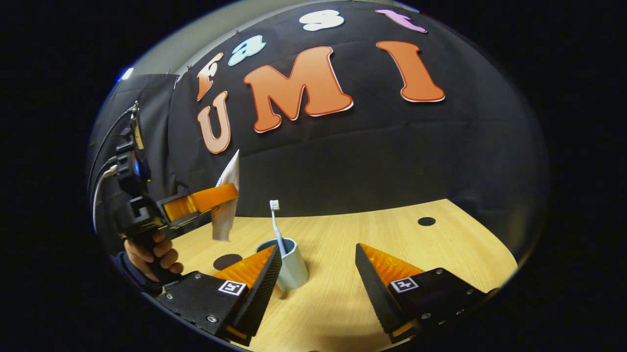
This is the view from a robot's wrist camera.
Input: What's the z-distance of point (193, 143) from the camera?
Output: 0.633 m.
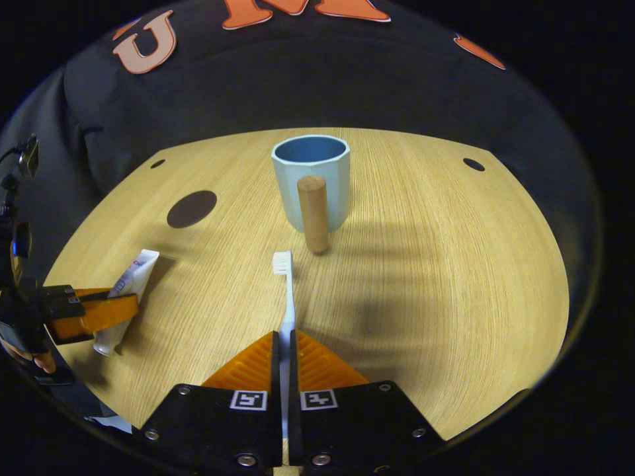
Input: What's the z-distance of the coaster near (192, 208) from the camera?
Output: 0.277 m.
